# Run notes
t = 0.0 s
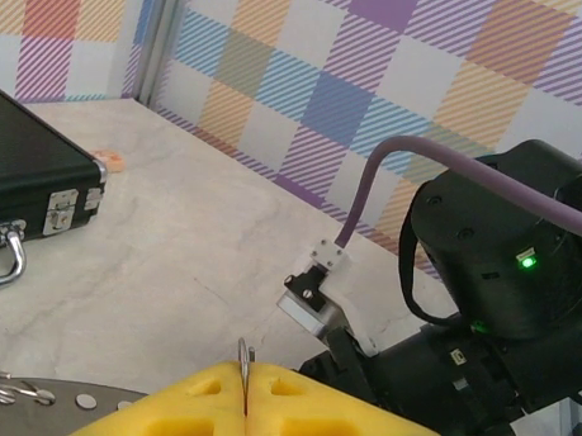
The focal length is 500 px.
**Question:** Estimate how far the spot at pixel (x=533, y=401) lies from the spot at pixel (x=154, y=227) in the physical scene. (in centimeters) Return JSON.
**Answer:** {"result_cm": 36.6}

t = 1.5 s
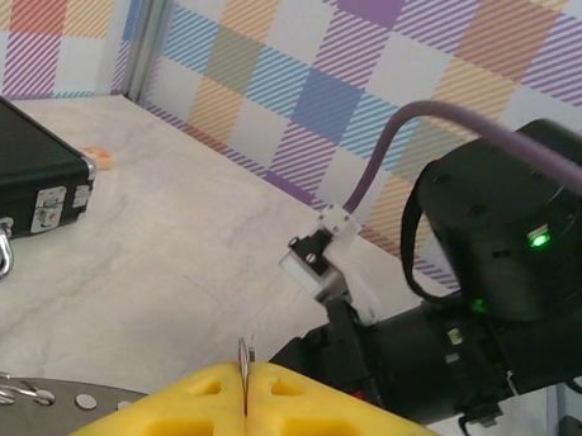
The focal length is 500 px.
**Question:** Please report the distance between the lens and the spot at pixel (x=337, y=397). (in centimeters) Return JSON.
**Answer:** {"result_cm": 7.8}

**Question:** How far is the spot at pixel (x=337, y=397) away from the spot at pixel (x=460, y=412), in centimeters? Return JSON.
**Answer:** {"result_cm": 19.8}

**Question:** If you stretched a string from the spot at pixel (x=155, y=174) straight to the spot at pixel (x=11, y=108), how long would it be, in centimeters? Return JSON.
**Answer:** {"result_cm": 19.0}

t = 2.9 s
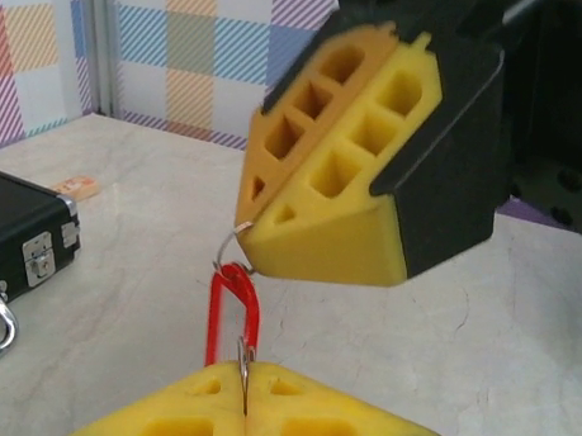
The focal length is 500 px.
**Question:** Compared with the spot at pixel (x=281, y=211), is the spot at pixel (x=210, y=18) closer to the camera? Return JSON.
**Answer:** {"result": false}

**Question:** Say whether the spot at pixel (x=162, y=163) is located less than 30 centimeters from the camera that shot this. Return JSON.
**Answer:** {"result": false}

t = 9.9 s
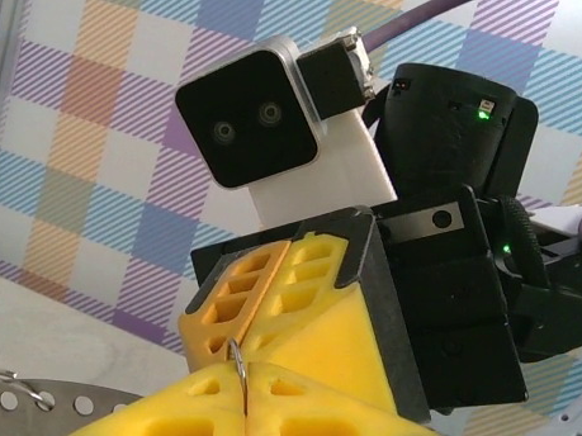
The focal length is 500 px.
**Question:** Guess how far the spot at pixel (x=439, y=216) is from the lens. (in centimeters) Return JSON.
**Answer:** {"result_cm": 16.6}

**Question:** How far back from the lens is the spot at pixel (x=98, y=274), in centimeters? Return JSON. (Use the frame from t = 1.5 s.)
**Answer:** {"result_cm": 40.1}

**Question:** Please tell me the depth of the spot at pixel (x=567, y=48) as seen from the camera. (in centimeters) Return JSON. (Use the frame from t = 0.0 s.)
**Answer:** {"result_cm": 61.4}

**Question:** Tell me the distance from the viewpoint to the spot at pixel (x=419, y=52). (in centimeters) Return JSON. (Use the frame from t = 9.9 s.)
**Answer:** {"result_cm": 65.0}

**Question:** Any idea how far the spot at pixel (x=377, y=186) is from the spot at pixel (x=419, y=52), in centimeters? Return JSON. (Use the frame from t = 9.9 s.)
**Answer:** {"result_cm": 52.9}

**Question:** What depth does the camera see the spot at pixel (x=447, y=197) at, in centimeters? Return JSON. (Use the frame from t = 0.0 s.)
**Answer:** {"result_cm": 22.0}

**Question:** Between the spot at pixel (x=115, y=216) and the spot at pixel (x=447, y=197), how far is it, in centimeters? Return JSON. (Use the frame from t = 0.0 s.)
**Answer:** {"result_cm": 36.0}

